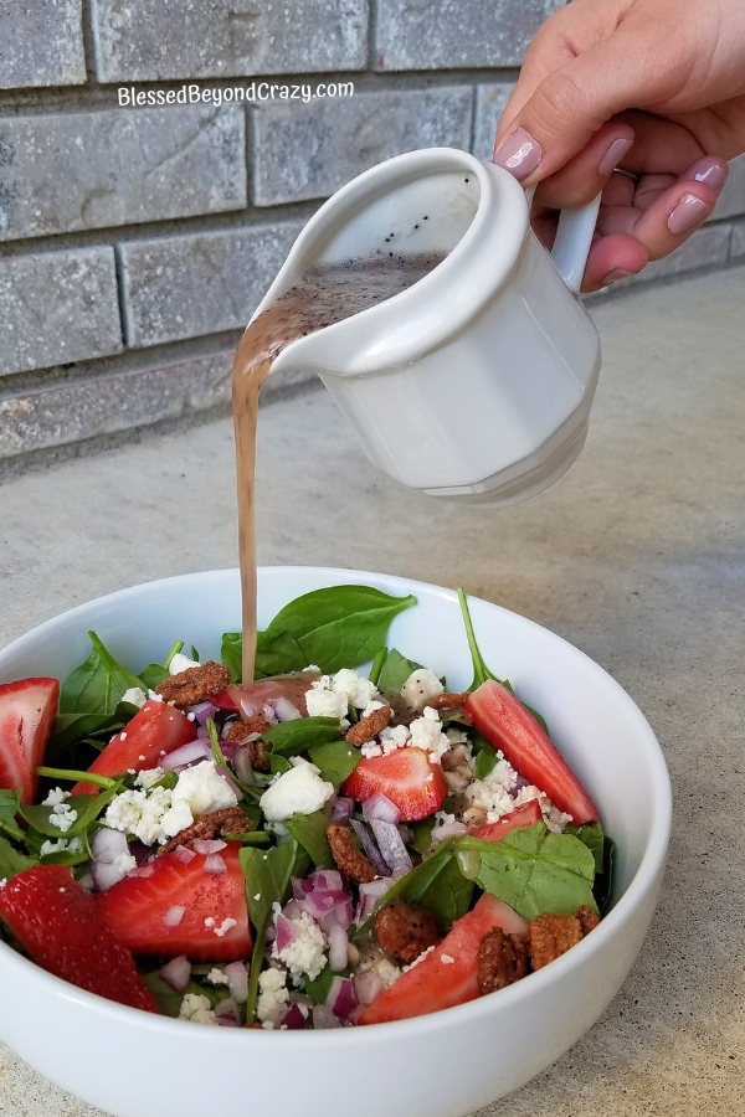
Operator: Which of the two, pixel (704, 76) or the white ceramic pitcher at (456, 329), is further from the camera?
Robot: pixel (704, 76)
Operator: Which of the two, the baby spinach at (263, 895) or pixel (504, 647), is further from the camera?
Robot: pixel (504, 647)
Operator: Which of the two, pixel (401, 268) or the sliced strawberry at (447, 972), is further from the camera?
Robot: pixel (401, 268)
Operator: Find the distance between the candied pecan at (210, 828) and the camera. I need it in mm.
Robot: 408
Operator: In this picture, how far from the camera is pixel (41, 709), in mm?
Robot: 433
